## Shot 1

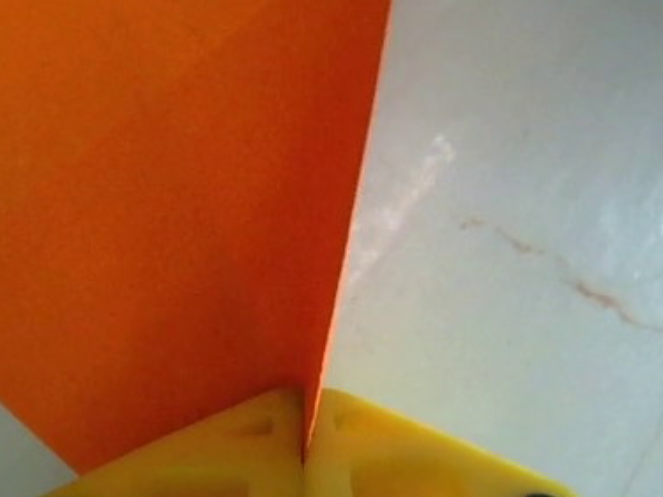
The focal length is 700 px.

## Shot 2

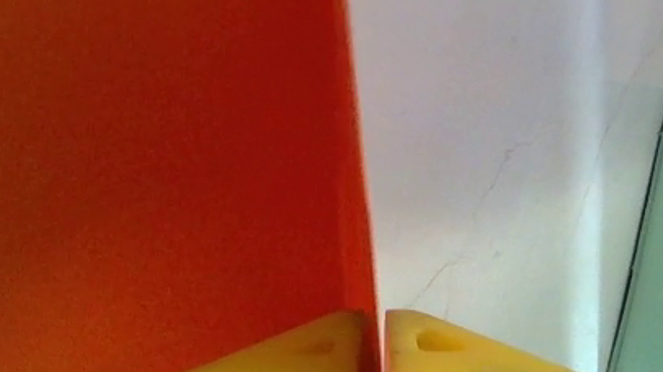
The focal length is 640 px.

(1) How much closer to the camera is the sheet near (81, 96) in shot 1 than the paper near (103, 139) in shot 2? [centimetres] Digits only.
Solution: 2.6
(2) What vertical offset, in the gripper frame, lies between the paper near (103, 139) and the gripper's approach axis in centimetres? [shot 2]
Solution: up 2.0
